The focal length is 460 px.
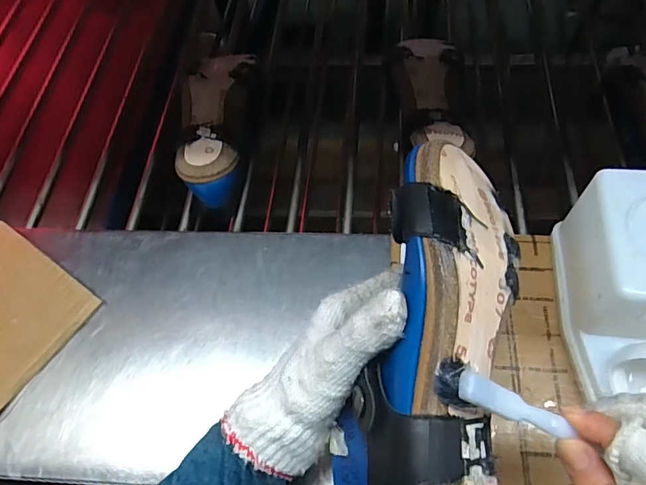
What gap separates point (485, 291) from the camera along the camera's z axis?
235 mm

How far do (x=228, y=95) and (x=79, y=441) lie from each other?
39.2 cm

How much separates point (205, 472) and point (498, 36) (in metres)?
1.09

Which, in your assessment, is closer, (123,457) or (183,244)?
(123,457)

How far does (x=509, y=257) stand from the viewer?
258 millimetres

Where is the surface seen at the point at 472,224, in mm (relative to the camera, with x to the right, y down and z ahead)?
(79, -9, 241)

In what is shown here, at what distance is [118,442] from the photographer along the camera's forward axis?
1.297ft

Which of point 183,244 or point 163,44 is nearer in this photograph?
point 183,244

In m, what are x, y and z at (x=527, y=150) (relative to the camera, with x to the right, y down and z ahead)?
(0.464, -0.208, 1.022)

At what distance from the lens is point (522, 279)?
1.366 ft

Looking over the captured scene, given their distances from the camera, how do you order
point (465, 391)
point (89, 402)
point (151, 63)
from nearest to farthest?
point (465, 391) → point (89, 402) → point (151, 63)

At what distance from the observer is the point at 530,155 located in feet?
3.35

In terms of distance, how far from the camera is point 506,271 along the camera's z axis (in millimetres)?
251

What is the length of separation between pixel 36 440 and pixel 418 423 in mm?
358

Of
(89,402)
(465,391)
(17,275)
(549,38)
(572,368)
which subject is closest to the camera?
(465,391)

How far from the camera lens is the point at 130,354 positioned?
430 mm

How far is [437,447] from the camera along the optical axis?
204 millimetres

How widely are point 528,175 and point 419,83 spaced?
620mm

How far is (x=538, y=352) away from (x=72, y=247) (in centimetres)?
47.1

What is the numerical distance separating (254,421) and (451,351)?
4.78 inches

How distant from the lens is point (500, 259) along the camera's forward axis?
249mm

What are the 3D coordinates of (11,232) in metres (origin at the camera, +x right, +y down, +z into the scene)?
(-0.329, -0.010, 0.506)

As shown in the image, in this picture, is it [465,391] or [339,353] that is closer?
[465,391]
